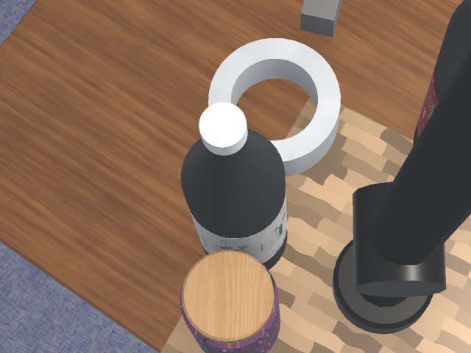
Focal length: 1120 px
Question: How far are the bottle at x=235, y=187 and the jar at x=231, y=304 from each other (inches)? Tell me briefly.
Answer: Around 4.5 inches.

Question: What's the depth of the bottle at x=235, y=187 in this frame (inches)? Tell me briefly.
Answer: Depth: 30.2 inches.

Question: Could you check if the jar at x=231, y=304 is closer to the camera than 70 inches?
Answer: Yep

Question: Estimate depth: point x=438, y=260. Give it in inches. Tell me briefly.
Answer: About 30.8 inches.

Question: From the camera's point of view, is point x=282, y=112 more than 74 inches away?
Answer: Nope

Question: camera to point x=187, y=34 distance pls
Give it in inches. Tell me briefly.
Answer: Depth: 41.3 inches.

